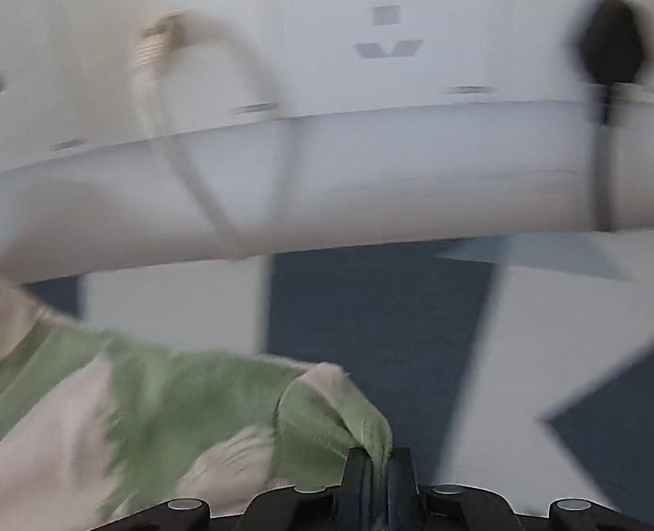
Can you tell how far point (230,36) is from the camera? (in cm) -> ~23.8 centimetres
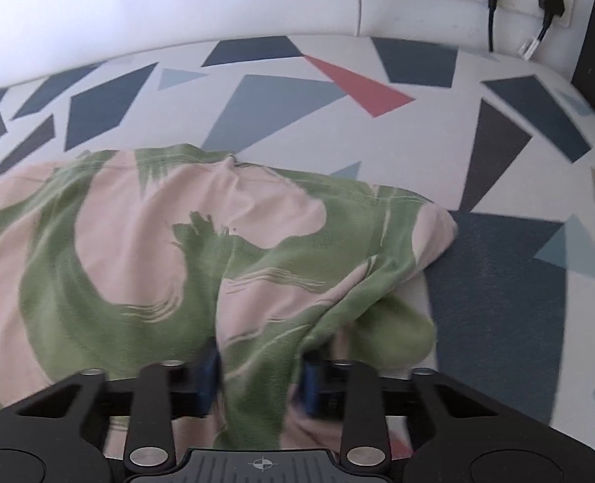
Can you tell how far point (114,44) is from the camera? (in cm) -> ~42.0 centimetres
